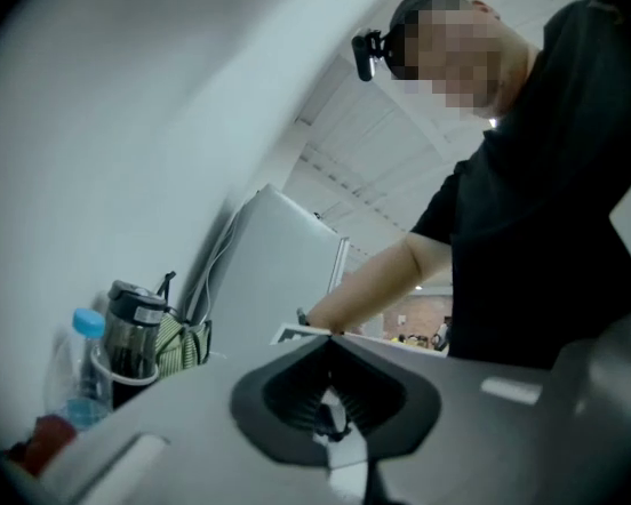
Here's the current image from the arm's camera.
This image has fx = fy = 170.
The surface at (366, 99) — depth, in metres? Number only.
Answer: 1.241
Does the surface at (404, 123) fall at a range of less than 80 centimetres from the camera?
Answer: No.
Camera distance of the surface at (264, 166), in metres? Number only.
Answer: 1.293
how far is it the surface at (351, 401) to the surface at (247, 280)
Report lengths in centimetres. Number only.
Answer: 56.8
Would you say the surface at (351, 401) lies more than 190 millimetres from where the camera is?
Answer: No.
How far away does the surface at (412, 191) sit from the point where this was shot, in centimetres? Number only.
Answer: 211.8
